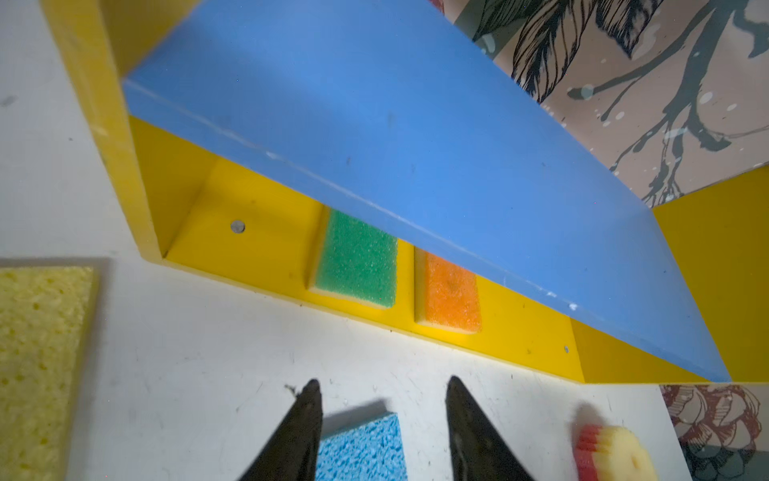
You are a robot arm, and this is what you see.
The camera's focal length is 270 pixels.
- How far vertically does the blue sponge seen at (361, 450) sit from the gripper's forward line, in the gripper's own frame in inches? Answer in JSON. Positive means up.
- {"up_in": -4.7}
- So is the blue sponge seen at (361, 450) left of the fingers, or right of them? Answer in JSON.
- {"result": "left"}
- Give me the side offset to the orange sponge seen at (447, 294), measured from the fingertips. Measure in inches. Answer in JSON. Use signs: + is right.
- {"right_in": 2.5}
- The green sponge seen at (355, 259) closer than 10 inches to the fingertips? Answer in JSON.
- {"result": true}
- In the direction the gripper is pointing, how far off is the blue sponge seen at (361, 450) in inches? Answer in JSON.
- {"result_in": 1.7}
